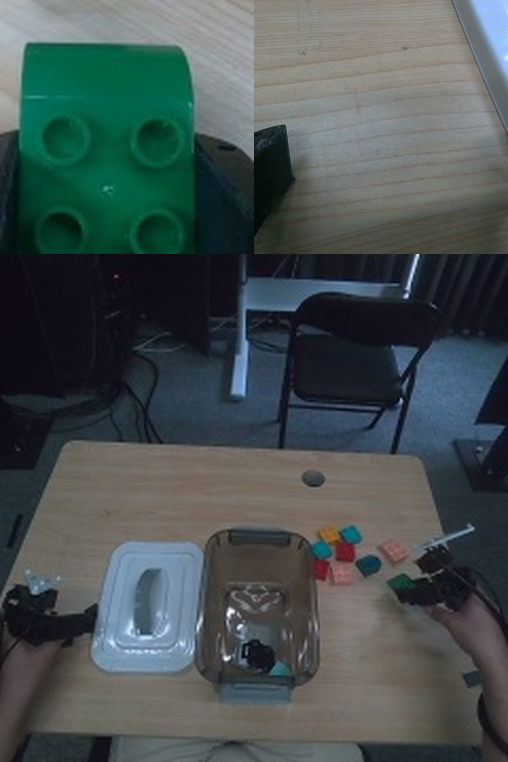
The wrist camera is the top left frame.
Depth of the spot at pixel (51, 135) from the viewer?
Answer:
Roughly 9.1 cm.
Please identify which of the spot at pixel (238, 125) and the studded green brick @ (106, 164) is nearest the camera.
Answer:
The studded green brick @ (106, 164).
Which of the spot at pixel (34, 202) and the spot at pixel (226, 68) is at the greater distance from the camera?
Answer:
The spot at pixel (226, 68).
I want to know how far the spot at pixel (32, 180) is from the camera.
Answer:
Roughly 9.1 cm.
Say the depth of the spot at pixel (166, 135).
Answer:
Roughly 9.3 cm.
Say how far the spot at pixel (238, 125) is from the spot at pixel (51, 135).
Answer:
Roughly 7.9 cm.
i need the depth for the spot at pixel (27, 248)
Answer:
Roughly 9.1 cm.
